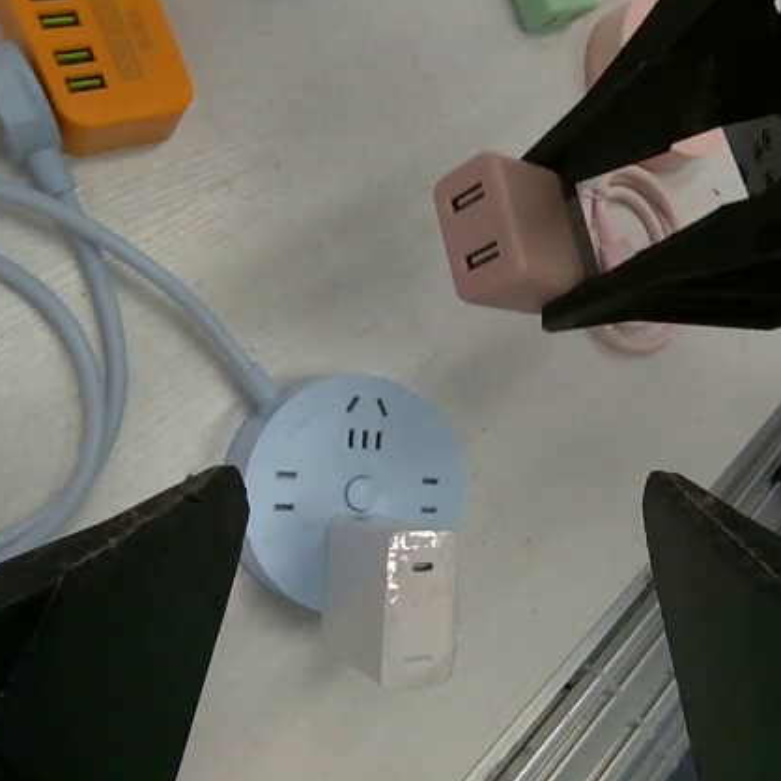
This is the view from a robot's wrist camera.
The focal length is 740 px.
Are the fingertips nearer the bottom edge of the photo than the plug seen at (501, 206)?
Yes.
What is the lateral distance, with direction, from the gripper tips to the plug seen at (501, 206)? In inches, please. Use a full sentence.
To line the gripper up with the plug seen at (501, 206), it needs to move 0.6 in right.
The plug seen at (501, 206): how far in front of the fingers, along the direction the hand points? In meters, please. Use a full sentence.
Looking down the gripper's axis, the fingertips are behind the plug seen at (501, 206) by 0.090 m.
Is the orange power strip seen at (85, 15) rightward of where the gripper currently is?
no
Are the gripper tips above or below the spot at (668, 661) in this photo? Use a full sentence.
In the photo, the gripper tips are above the spot at (668, 661).
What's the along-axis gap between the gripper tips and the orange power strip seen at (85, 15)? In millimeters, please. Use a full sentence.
Counting only the direction the gripper points, the orange power strip seen at (85, 15) is ahead of the jaw tips by 183 mm.
